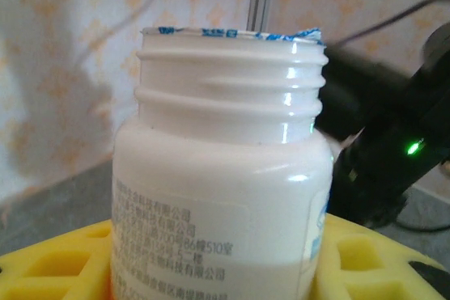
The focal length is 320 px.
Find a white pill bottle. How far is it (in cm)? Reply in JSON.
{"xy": [223, 162], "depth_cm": 4.8}
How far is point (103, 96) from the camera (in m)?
0.551
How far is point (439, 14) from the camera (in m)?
0.548
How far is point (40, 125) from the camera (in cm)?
48.4
